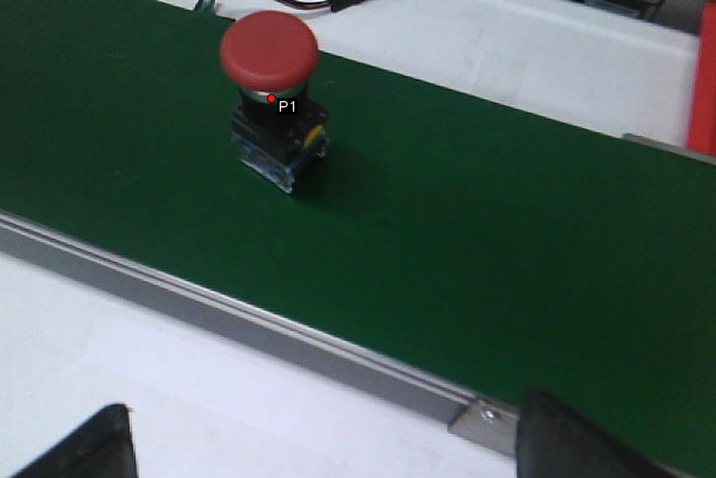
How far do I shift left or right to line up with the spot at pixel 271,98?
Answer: 2.3 centimeters left
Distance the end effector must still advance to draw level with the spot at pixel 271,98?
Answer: 14.0 centimeters
